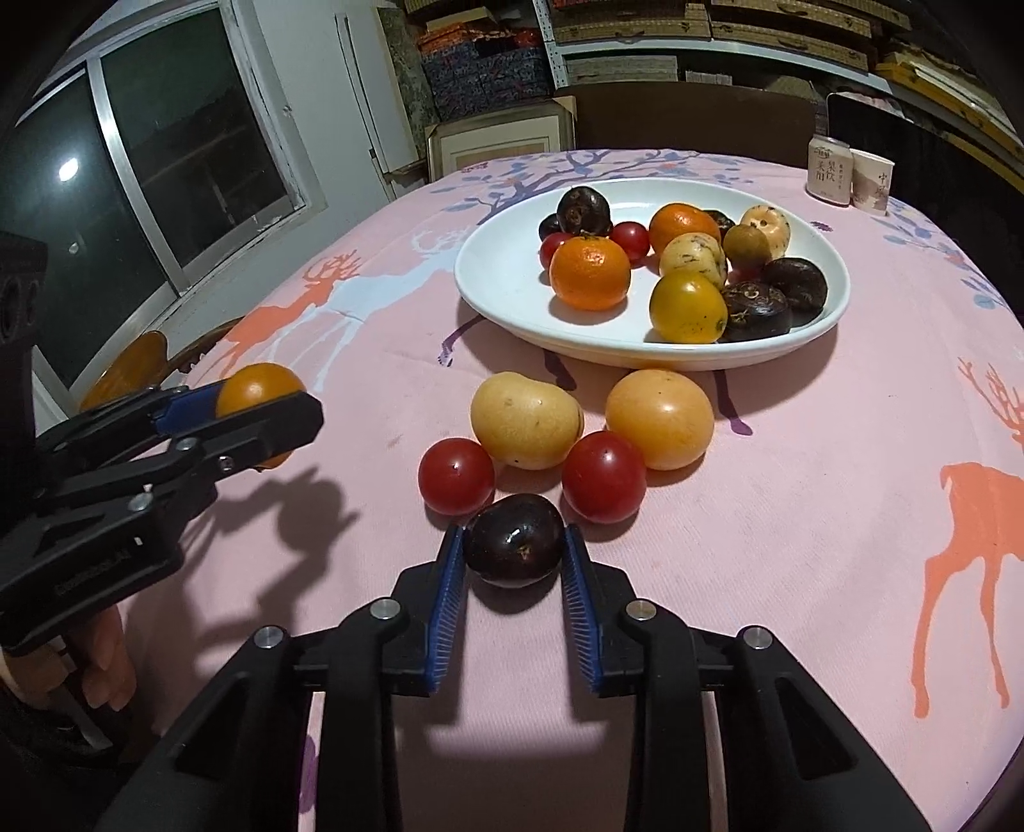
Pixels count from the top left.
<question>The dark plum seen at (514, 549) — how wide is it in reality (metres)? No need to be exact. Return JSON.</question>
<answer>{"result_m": 0.03}</answer>
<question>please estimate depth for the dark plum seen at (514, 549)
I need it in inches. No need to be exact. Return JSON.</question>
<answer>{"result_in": 4}</answer>
